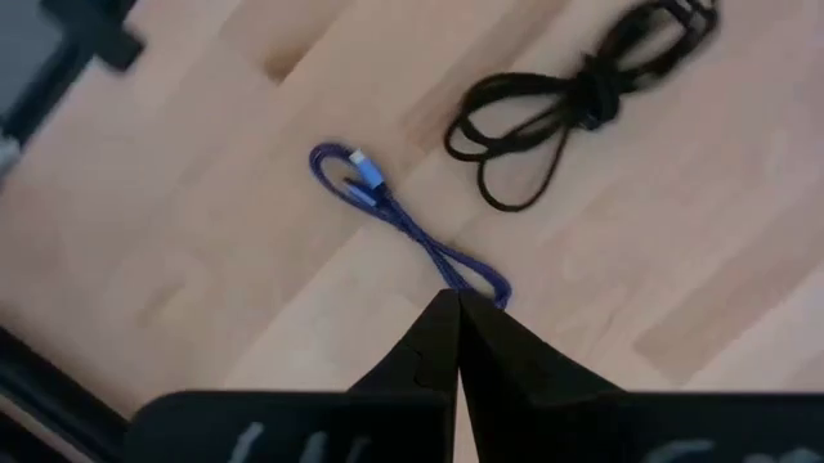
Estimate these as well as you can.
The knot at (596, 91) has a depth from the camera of 226 mm.
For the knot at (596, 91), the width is 26 mm.
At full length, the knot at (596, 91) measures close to 39 mm.
